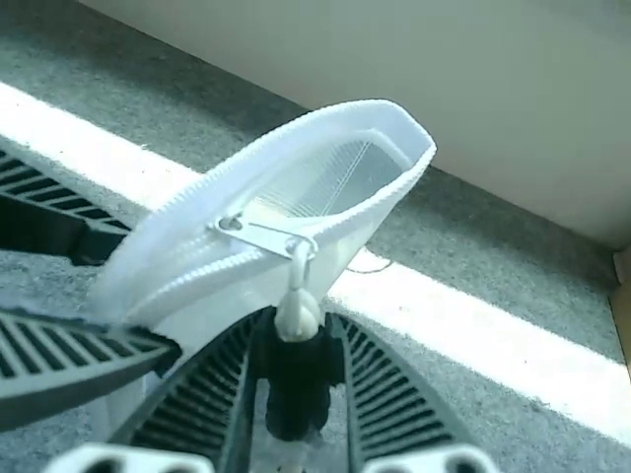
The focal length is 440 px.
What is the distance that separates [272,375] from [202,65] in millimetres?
502

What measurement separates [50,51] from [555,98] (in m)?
0.520

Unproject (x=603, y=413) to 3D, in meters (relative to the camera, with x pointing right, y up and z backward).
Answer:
(0.233, -0.148, -0.373)

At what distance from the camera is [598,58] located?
41.4cm

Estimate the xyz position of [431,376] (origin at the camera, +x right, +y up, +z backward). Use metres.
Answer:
(0.082, -0.109, -0.346)

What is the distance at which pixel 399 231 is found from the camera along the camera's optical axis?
0.448 m

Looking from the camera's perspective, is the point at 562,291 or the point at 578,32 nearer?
the point at 578,32

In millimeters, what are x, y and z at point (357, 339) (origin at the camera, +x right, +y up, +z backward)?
(8, -25, -109)

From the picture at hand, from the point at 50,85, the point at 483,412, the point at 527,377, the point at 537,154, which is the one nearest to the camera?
the point at 483,412

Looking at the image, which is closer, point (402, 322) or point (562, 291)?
point (402, 322)

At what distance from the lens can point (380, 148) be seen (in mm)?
163

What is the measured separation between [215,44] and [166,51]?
2.31 inches

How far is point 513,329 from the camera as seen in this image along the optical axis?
1.331 feet

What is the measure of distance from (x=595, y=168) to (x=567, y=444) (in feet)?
0.964

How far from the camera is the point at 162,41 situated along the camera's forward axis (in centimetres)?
53.8

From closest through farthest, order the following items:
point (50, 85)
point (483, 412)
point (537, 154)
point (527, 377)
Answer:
point (483, 412), point (527, 377), point (50, 85), point (537, 154)

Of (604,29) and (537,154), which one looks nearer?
(604,29)

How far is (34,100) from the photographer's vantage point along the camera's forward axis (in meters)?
0.411

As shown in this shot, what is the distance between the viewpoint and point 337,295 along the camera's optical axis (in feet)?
1.216

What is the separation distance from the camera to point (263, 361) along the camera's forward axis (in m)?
0.110

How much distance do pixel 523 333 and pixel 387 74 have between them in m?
0.300

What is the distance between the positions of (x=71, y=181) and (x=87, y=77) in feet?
0.503

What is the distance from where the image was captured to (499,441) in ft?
1.071
